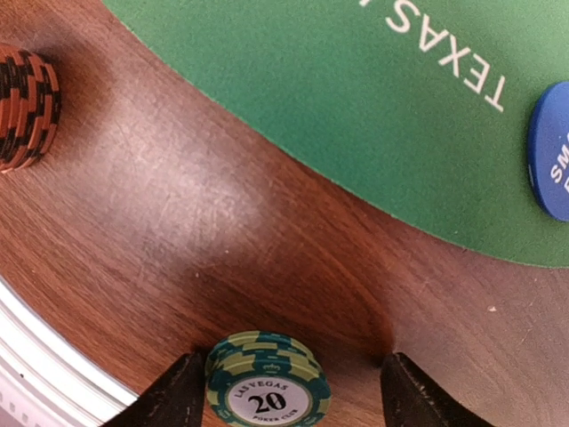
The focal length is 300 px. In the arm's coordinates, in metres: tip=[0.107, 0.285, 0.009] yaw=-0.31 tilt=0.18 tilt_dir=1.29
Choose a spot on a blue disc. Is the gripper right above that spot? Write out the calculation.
Blue disc: at (548, 147)
Going straight down, the gripper lands at: (293, 373)
Offset right in the picture ≈ 0.081 m
Offset up in the picture ≈ 0.076 m
Picture right, in the arm's axes = (cos(yaw), sin(yaw)) = (cos(-0.31), sin(-0.31)) = (0.952, -0.305)
Picture up, in the arm's axes = (-sin(yaw), cos(yaw)) = (0.305, 0.952)
Move = offset right × picture right + offset up × picture up = 0.081 × (0.952, -0.305) + 0.076 × (0.305, 0.952) = (0.100, 0.048) m
Target = tip + move = (0.107, 0.285) + (0.100, 0.048) = (0.207, 0.333) m
Distance to move = √(0.100² + 0.048²) = 0.111 m
Lined up (within 0.02 m)? 0.111 ≥ 0.02, so no
